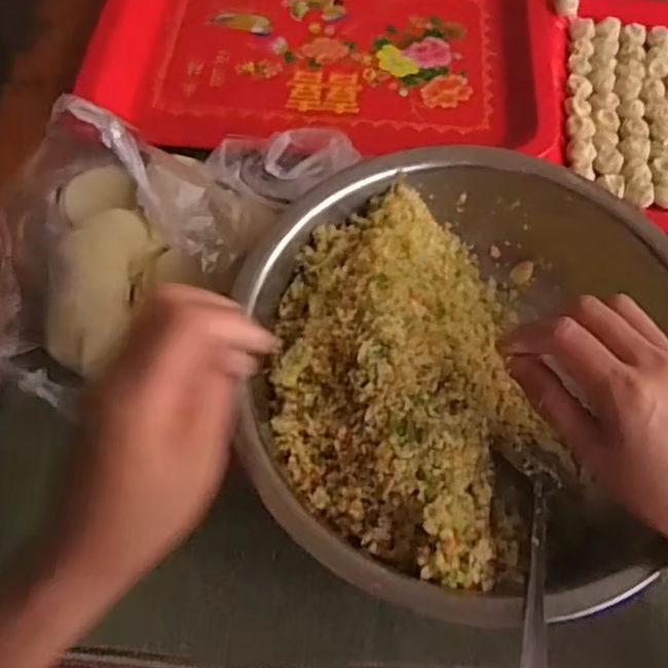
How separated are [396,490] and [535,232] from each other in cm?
21.5

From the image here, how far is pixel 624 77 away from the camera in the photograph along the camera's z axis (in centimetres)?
56.4

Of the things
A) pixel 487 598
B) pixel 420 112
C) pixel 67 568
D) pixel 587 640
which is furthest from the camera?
pixel 420 112

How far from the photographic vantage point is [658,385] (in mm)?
302

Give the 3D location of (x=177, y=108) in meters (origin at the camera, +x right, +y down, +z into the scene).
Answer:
(-0.124, -0.181, 0.562)

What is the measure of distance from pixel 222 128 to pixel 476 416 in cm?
31.5

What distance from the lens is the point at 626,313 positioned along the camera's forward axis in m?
0.33

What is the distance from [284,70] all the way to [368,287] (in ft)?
0.91

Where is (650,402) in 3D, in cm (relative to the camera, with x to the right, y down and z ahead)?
(14.0, 3.0, 29.9)

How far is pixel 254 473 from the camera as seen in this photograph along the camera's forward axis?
0.36 metres

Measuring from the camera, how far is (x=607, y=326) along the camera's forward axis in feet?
1.07

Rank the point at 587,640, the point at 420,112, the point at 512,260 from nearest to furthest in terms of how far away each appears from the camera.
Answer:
the point at 587,640 < the point at 512,260 < the point at 420,112

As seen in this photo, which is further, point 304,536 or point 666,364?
point 304,536

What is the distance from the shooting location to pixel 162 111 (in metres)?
0.56

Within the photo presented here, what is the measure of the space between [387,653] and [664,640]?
0.498ft

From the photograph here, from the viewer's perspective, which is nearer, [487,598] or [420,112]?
[487,598]

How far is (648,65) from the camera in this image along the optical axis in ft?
1.87

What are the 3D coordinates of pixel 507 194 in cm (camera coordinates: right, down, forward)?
(11.8, -9.5, 45.9)

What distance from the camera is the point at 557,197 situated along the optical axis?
44.7 cm

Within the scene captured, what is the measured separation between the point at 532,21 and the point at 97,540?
0.54 metres

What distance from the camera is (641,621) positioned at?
382mm

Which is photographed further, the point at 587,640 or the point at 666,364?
the point at 587,640
